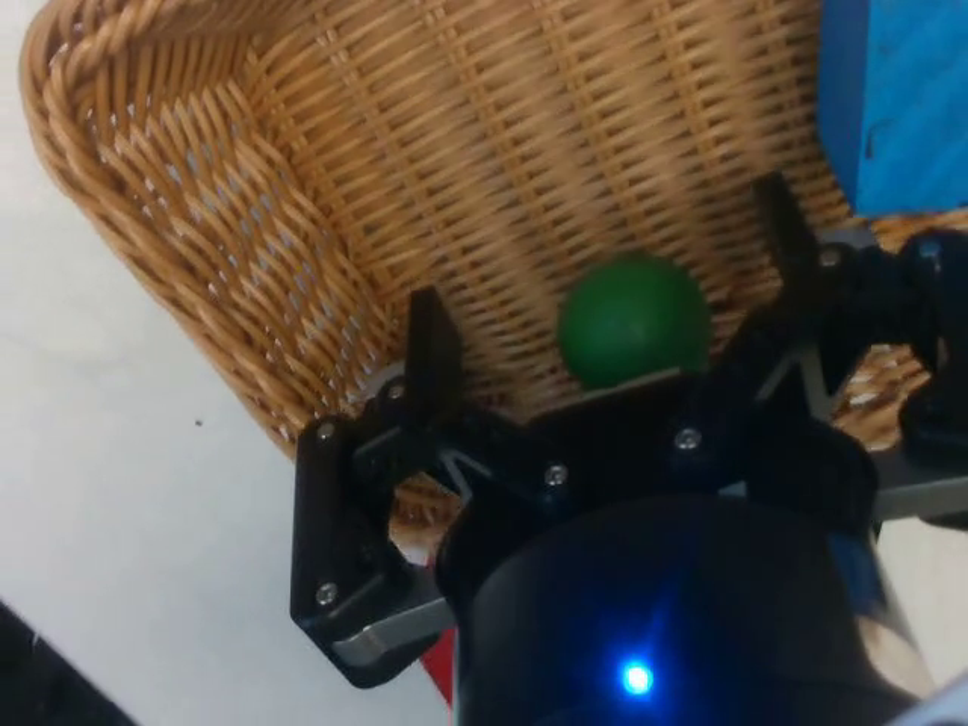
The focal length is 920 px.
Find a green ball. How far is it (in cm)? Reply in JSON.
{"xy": [631, 319], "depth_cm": 24.5}
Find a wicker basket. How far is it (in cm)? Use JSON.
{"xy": [183, 227], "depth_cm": 24.4}
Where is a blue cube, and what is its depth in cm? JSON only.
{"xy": [893, 100], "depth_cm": 19.0}
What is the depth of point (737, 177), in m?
0.257
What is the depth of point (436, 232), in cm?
27.8
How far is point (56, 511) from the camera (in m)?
0.399
